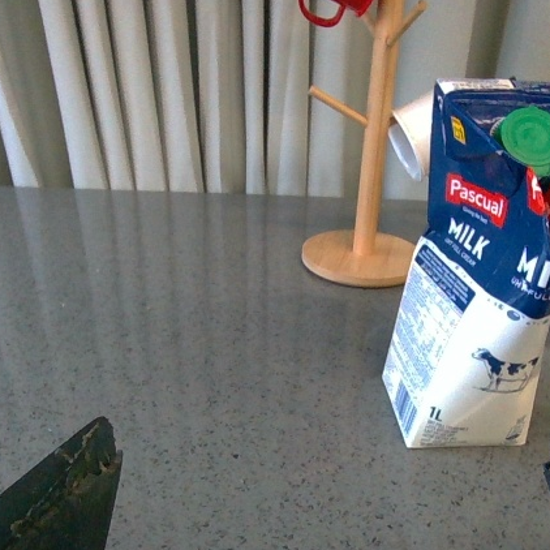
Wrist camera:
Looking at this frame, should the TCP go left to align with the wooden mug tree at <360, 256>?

no

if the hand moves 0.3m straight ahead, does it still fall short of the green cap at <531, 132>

no

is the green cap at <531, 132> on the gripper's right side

yes

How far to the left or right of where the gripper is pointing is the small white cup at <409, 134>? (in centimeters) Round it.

11cm to the right

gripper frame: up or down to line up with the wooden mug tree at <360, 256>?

down

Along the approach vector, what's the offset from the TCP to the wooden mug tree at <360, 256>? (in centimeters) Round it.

41cm

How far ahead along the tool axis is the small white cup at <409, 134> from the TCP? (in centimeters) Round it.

39cm

